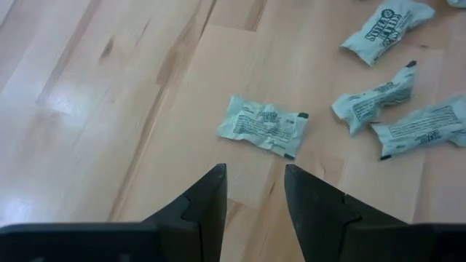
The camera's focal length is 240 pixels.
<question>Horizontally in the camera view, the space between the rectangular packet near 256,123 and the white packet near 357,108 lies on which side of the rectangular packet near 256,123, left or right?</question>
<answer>Right</answer>
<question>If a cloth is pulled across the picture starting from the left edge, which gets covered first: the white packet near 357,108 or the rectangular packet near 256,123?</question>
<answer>The rectangular packet</answer>
